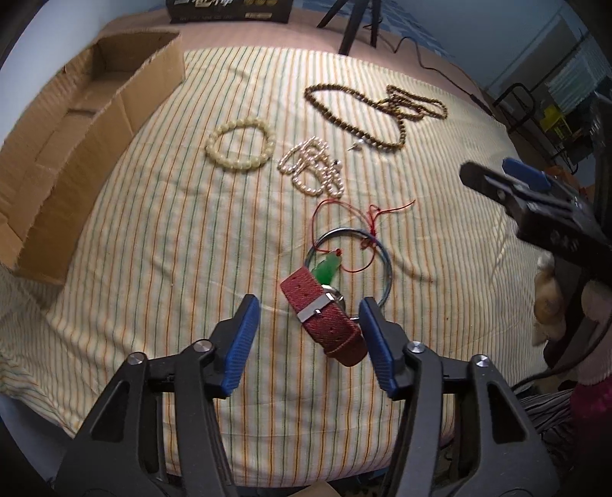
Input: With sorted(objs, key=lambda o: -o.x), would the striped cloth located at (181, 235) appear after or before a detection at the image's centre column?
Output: After
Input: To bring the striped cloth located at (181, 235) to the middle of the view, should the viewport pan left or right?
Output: Left
